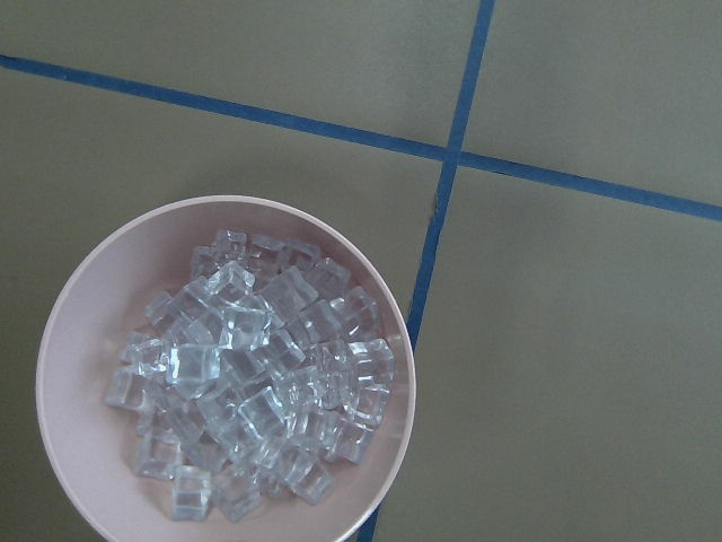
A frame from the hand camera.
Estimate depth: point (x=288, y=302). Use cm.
31.5 centimetres
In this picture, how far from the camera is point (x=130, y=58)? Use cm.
38.3 centimetres
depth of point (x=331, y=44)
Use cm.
37.8 centimetres
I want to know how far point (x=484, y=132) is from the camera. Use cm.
37.1 centimetres
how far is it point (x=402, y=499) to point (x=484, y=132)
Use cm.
26.4 centimetres
